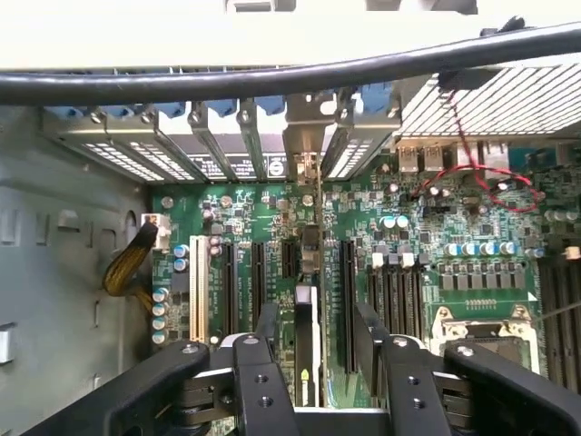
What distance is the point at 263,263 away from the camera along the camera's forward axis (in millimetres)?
248

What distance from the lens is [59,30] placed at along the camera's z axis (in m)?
0.105

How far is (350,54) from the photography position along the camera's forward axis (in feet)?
0.352

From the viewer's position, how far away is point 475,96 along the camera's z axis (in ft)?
0.543

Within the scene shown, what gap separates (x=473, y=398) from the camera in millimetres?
91

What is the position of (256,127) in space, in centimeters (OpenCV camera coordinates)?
(-1.4, -4.0, 15.2)

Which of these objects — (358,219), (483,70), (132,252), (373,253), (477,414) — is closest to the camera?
(477,414)

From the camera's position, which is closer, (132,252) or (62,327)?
(62,327)

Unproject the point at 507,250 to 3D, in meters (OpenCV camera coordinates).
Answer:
(0.154, 0.020, 0.250)

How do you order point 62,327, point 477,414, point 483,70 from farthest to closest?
point 62,327
point 483,70
point 477,414

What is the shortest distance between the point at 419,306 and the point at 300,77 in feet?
0.646

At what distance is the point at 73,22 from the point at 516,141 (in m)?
0.255

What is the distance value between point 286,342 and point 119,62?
201mm

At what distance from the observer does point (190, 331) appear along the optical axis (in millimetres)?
247

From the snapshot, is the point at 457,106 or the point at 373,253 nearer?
the point at 457,106

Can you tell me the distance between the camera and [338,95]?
0.149 m

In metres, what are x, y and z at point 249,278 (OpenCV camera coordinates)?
(-0.029, 0.040, 0.252)

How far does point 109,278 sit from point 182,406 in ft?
0.383

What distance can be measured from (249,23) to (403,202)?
18.3cm

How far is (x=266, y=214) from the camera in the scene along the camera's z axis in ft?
0.846

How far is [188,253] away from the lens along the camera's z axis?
251 millimetres

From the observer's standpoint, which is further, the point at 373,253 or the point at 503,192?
the point at 503,192

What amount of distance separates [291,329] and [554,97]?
201 millimetres
